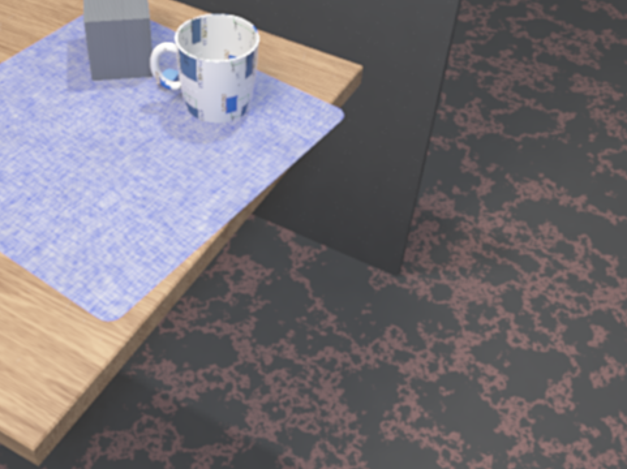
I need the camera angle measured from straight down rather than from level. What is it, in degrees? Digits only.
44
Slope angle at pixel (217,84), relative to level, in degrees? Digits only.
87
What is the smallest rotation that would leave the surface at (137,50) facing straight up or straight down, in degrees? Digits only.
90
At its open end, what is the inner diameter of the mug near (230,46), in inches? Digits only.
3.5
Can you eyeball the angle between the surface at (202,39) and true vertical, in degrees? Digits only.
3
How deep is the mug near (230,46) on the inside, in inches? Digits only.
3.2
